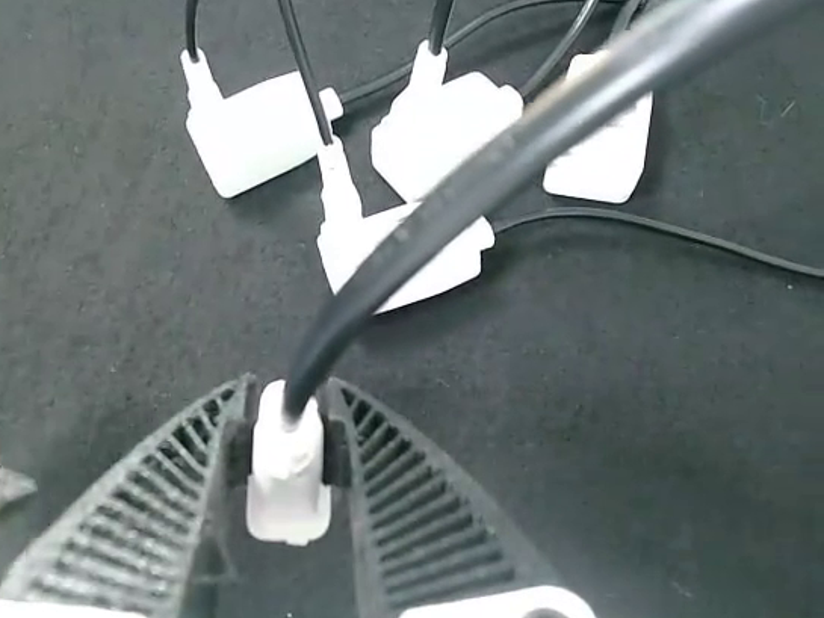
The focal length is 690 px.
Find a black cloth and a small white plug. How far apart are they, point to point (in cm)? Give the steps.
Black cloth: pixel (620, 380), depth ≈ 21.4 cm
Small white plug: pixel (288, 494), depth ≈ 11.9 cm
Offset across the image ≈ 9.8 cm
Depth offset = 21.4 - 11.9 = 9.5 cm
Straight-line distance = √(offset across the image² + depth offset²) = √(9.8² + 9.5²) = 13.6 cm
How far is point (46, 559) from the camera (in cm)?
8.5
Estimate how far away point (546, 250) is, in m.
0.233
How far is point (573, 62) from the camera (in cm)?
25.5
